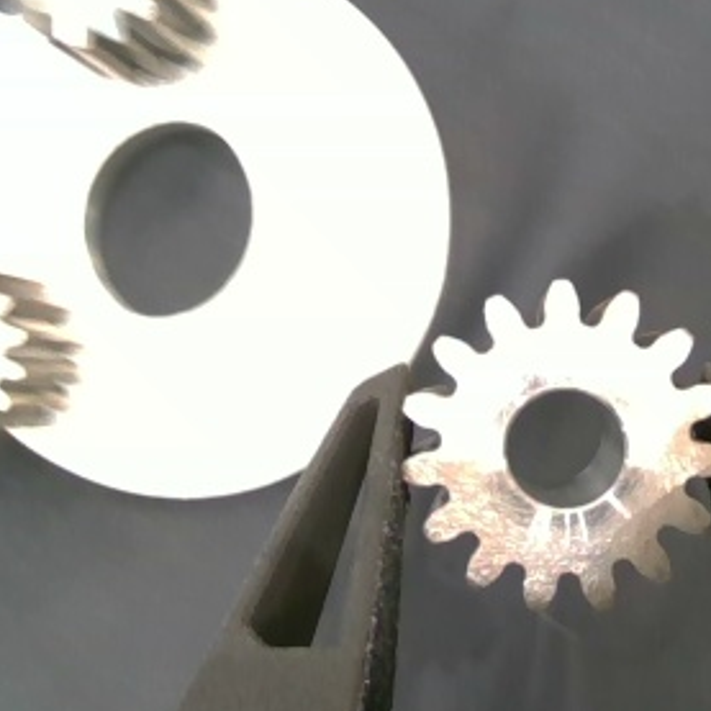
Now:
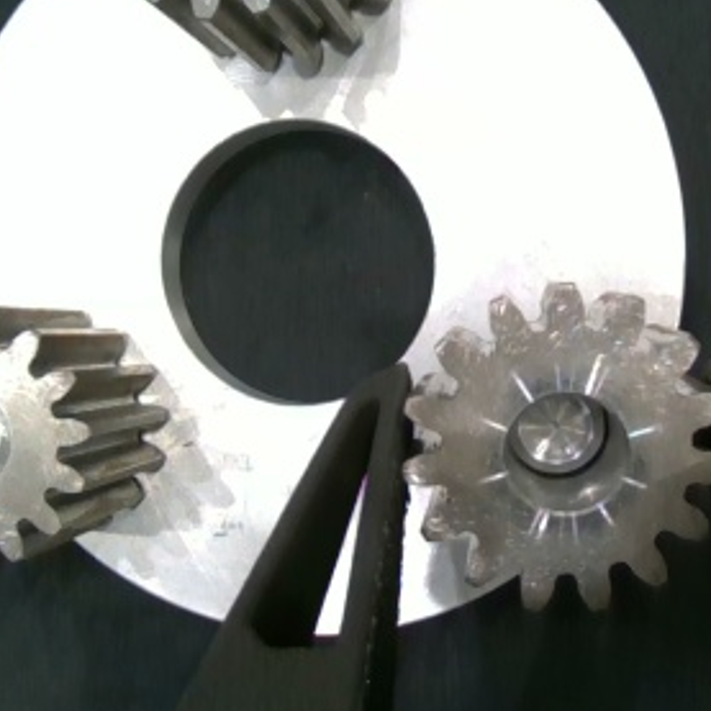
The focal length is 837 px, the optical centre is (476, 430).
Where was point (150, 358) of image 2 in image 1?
[71, 298]
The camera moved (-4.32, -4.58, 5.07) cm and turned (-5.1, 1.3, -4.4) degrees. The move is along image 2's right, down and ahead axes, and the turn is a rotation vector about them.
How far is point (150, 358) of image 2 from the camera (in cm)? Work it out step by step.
Same point in image 1: (71, 298)
Lens distortion: small
With the camera's turn undone = (71, 298) rotated by (5.1, -1.3, 4.4) degrees = (53, 186)
Disparity in y = 186 - 358 = -172 px
Pixels from centre = 186 - 430 = -244 px
Depth = (focal length * move down - pixels from centre * move ahead) / disparity = (837 * (-4.58) - (-244) * 5.07) / (-172) = (-3833.46 - (-1237.08)) / (-172) = -2596.38 / (-172) = 15.1 cm
